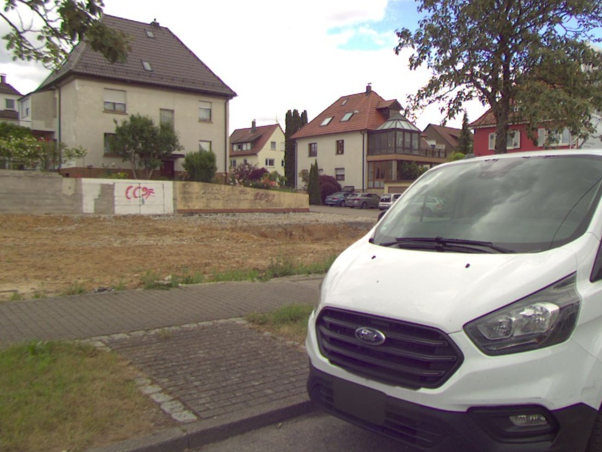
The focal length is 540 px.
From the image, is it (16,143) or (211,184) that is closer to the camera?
(16,143)

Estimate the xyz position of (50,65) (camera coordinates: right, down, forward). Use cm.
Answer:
(-229, -141, 501)

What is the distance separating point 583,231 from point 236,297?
17.3ft

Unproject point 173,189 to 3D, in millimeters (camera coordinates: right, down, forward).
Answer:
(-8068, -2263, 34727)

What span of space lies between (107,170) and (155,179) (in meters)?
2.94

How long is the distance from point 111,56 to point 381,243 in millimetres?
2279

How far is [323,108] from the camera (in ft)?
208

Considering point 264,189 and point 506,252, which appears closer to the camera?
point 506,252

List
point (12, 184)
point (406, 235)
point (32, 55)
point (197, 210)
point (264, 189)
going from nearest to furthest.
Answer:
point (406, 235) < point (32, 55) < point (12, 184) < point (197, 210) < point (264, 189)

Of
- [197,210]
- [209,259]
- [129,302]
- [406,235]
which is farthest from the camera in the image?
[197,210]

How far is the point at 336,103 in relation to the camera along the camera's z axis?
62.7m

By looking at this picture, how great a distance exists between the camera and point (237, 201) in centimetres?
3756

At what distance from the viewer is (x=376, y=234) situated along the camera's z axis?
13.5ft

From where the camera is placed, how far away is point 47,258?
12512mm

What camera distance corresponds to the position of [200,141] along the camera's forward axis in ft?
131

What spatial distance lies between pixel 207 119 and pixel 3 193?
50.0 feet

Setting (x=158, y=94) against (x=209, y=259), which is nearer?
(x=209, y=259)

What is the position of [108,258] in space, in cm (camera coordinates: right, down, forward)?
(-432, 70, 1240)

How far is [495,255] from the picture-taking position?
9.89 feet

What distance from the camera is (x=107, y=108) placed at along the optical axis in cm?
3555

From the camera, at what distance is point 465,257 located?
3.09 metres

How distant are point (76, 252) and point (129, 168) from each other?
2401cm

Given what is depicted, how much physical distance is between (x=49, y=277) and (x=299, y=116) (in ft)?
192
